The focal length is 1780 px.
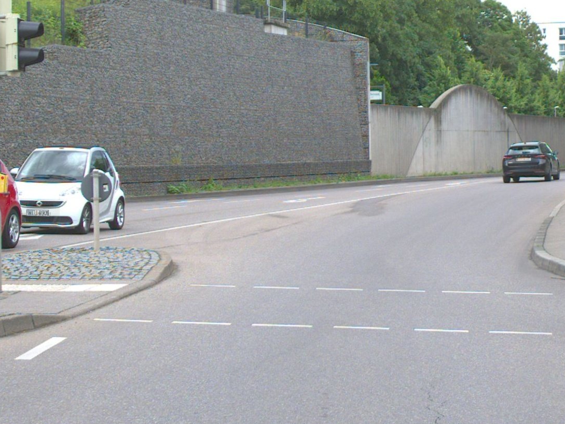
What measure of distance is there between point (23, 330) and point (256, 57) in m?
50.0

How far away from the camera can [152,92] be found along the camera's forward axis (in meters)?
54.6

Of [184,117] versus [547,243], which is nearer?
[547,243]

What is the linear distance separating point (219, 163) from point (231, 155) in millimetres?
1777

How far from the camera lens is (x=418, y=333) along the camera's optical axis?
1501 cm

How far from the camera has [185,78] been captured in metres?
57.5

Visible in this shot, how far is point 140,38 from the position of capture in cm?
5448

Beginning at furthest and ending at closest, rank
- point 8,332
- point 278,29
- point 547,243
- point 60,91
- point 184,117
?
1. point 278,29
2. point 184,117
3. point 60,91
4. point 547,243
5. point 8,332

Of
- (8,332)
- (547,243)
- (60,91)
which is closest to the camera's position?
(8,332)

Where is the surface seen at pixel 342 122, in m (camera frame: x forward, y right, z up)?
(71.77, 2.43, 3.59)

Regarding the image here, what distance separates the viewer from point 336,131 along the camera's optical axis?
70918mm

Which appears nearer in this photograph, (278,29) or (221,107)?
(221,107)

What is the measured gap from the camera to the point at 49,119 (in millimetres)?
47715

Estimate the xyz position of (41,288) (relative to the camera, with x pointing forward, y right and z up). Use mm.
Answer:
(18181, -2456, -777)

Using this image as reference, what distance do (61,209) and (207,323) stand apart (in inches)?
616

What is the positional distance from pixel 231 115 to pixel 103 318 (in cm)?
4533

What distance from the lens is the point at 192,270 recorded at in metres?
21.2

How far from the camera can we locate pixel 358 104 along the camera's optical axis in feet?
243

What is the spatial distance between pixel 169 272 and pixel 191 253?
418 cm

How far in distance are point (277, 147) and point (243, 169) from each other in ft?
14.1

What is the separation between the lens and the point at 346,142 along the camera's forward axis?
7198 centimetres

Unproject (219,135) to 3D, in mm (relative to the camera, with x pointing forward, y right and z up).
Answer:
(59643, -2123, 2560)

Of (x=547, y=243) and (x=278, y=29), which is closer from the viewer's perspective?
(x=547, y=243)
